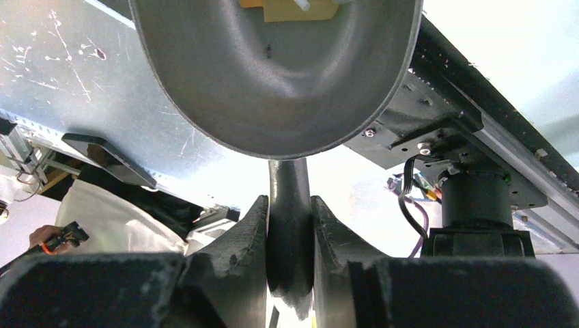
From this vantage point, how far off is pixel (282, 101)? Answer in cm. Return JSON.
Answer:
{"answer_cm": 11.5}
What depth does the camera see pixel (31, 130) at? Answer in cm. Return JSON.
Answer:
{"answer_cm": 49.4}
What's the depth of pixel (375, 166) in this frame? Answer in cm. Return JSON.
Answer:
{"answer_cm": 36.0}
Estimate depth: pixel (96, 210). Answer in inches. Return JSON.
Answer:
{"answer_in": 31.8}
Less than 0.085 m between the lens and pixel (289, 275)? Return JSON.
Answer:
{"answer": false}
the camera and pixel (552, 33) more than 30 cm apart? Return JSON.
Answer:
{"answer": false}
